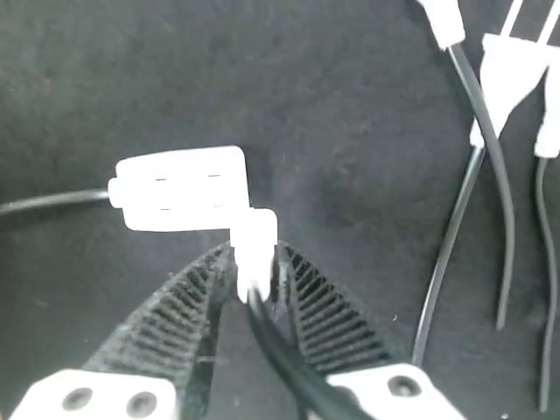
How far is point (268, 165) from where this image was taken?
169 millimetres

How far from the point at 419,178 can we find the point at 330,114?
0.152 feet

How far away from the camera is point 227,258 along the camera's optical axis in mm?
121

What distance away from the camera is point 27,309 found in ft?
0.630

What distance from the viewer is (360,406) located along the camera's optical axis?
0.072 m

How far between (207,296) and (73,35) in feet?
0.403

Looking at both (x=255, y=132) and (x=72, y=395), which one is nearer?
(x=72, y=395)

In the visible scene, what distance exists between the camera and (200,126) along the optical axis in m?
0.166

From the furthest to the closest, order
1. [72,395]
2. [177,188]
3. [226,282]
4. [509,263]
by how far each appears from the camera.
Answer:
[509,263]
[177,188]
[226,282]
[72,395]

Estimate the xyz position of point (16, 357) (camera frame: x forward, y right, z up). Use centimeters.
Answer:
(19.9, -13.0, -7.7)

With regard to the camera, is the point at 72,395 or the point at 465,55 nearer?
the point at 72,395

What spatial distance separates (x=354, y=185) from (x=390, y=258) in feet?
0.122

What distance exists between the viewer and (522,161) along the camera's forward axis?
0.541ft

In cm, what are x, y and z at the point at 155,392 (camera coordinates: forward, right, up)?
(7.4, -2.2, -3.5)

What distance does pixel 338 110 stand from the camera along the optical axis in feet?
0.531

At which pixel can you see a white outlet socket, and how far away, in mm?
(179, 187), 153 mm

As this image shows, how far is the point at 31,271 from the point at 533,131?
0.228 metres

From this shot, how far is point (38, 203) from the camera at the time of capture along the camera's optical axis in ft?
0.582
